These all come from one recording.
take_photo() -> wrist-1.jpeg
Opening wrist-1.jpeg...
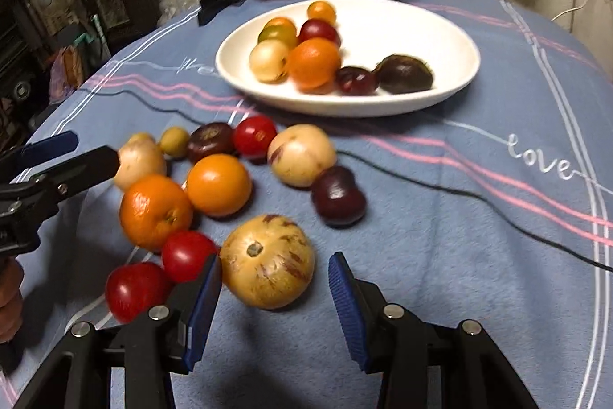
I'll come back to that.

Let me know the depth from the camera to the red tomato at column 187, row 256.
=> Close to 5.1 inches.
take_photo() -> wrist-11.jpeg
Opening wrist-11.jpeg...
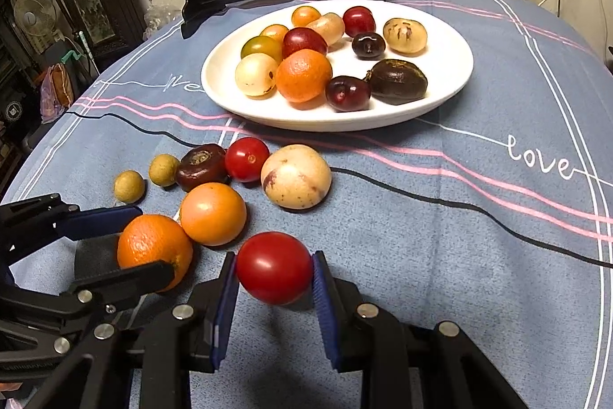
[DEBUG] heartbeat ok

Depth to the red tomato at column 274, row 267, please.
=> Estimated at 4.0 inches.
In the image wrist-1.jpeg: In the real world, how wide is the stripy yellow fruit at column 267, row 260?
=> The stripy yellow fruit at column 267, row 260: about 1.7 inches.
